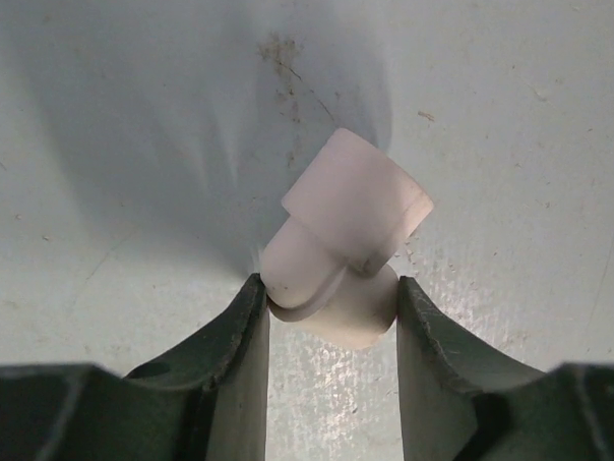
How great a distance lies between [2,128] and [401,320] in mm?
115

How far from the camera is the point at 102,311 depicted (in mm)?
142

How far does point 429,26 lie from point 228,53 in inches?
2.59

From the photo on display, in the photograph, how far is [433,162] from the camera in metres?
0.161

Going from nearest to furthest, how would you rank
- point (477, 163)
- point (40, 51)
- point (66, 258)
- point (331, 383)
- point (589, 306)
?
point (40, 51) < point (66, 258) < point (477, 163) < point (331, 383) < point (589, 306)

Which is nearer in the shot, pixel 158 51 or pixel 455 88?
pixel 158 51

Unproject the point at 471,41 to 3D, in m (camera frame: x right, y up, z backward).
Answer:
(0.057, 0.065, -0.146)

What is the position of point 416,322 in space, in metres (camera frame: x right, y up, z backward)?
(0.026, -0.021, -0.101)

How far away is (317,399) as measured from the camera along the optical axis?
19.0 centimetres

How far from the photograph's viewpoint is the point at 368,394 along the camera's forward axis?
200 millimetres

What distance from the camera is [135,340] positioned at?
0.150 m

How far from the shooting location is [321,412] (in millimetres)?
194

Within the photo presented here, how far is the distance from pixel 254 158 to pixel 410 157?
0.057 m

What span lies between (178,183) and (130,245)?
24 millimetres

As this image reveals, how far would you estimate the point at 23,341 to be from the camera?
138mm

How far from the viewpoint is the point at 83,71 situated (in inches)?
4.52

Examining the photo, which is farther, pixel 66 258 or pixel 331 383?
pixel 331 383

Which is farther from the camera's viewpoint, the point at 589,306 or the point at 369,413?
the point at 589,306

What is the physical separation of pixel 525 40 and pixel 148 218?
14.4 cm

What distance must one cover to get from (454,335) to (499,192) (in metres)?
0.107

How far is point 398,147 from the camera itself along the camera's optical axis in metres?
0.153

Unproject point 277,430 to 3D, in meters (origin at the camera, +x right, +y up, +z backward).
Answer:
(-0.012, -0.086, -0.189)

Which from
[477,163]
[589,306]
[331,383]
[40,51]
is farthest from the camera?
[589,306]
